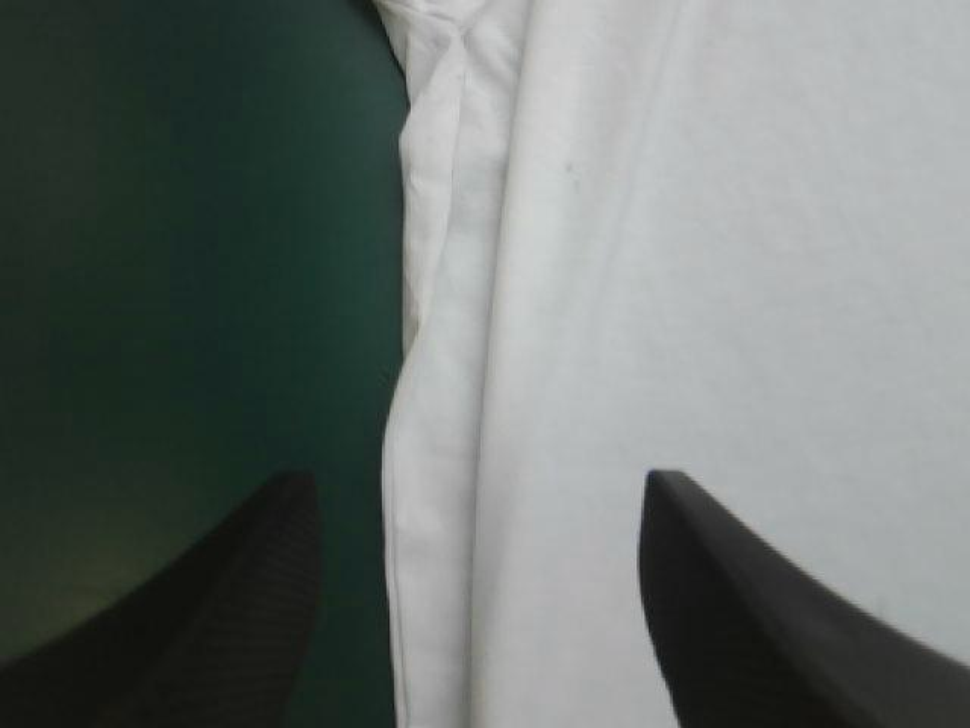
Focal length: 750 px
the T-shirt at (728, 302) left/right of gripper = right
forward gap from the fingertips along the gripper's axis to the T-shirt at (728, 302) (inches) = 6.4
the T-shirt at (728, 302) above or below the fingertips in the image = above
